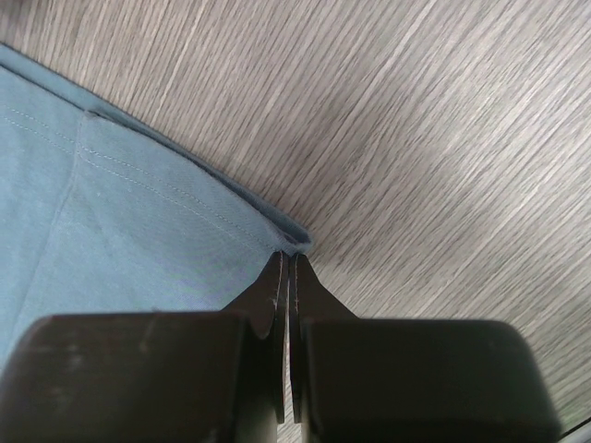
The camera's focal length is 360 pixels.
depth of pixel (391,210) 13.9cm
In terms of distance from the camera, does pixel (335,253) exceed pixel (540,83)? Answer yes or no. yes
At what distance from the camera does pixel (456,308) appear? 14.5cm
Say the depth of pixel (360,147). 13.5cm
Depth estimate for pixel (388,314), please. 15.3cm
